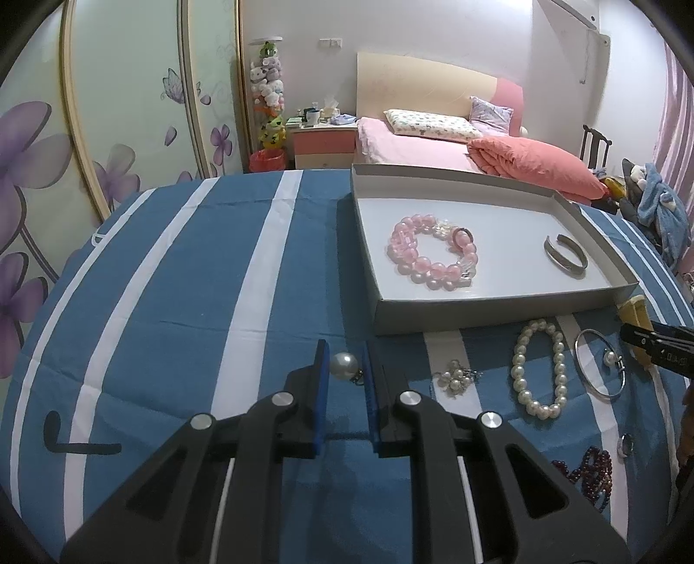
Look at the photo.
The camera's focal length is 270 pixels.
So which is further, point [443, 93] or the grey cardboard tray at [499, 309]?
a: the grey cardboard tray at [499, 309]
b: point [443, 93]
b
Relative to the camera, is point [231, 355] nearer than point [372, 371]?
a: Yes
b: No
b
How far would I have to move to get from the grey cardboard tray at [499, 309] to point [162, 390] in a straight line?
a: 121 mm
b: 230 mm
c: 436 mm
b
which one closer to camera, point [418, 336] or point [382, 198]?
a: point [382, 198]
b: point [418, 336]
b
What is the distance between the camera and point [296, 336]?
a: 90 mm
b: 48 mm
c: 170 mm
c
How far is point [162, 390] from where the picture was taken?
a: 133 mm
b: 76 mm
a
